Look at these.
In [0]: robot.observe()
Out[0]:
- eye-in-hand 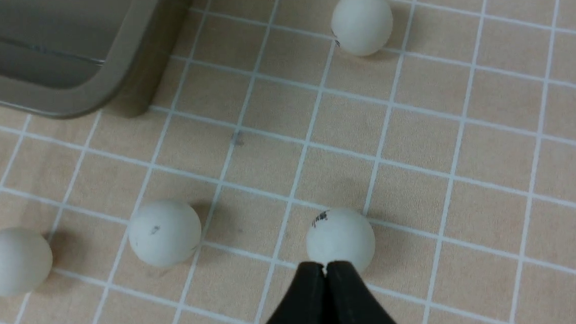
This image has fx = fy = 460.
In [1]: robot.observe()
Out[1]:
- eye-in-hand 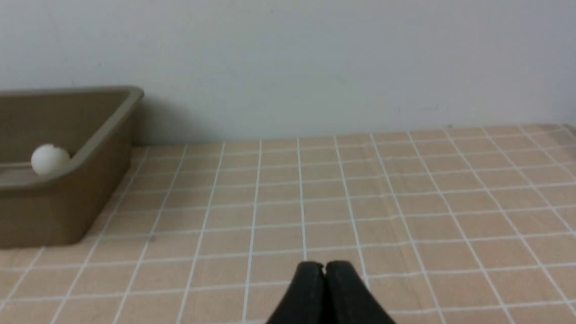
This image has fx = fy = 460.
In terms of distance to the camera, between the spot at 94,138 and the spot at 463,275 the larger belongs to the spot at 94,138.
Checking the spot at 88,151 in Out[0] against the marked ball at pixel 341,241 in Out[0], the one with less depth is the marked ball at pixel 341,241 in Out[0].
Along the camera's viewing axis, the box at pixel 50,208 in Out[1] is 39.9 cm out.
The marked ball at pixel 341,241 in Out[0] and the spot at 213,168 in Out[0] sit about 10.5 cm from each other.
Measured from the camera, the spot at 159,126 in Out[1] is 61.6 cm away.
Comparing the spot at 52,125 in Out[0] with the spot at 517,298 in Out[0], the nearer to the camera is the spot at 517,298 in Out[0].
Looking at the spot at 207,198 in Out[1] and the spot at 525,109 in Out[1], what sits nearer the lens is the spot at 207,198 in Out[1].
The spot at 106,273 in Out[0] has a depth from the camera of 29.3 cm.
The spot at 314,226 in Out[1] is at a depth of 43.3 cm.
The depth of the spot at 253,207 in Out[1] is 46.9 cm.
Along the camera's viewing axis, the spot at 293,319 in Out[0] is 8.6 cm out.
